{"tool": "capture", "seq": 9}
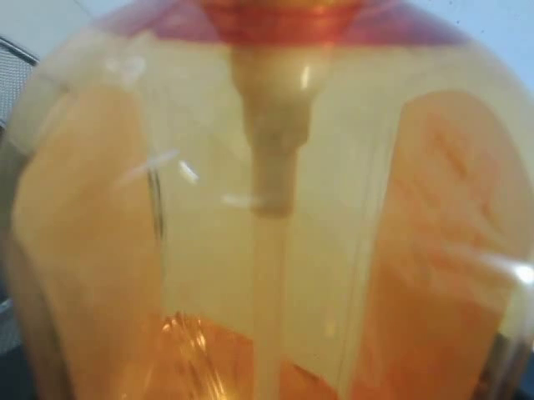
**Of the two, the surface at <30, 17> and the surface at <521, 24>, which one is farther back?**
the surface at <30, 17>

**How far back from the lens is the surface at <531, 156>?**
39.8 centimetres

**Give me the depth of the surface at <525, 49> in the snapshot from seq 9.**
39.1 centimetres

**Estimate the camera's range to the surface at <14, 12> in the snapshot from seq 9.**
45.1 centimetres

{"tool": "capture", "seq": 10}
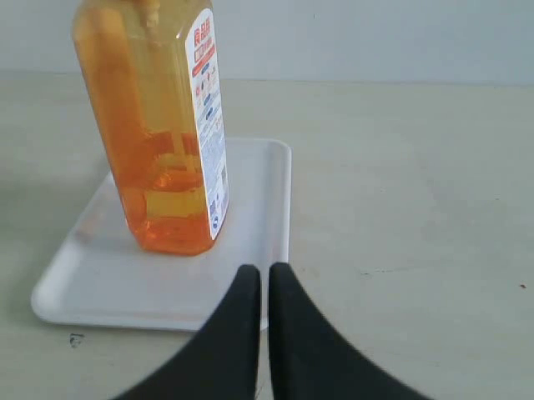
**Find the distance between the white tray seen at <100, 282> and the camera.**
33.8 centimetres

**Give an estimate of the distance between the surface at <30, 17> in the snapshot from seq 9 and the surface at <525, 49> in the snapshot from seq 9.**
52.1 centimetres

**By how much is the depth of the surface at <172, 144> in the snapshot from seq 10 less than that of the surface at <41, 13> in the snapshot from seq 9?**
22.2 centimetres

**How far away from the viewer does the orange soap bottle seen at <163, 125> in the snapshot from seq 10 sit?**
26.3 centimetres

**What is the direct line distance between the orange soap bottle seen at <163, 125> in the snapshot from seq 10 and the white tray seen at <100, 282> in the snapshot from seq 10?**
15.7 centimetres

